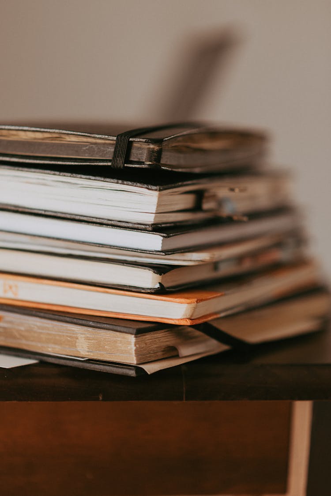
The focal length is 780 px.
(1) What depth does the camera see the elastic band loop at (136, 132) at (millimetres)?
Solution: 494 mm, roughly.
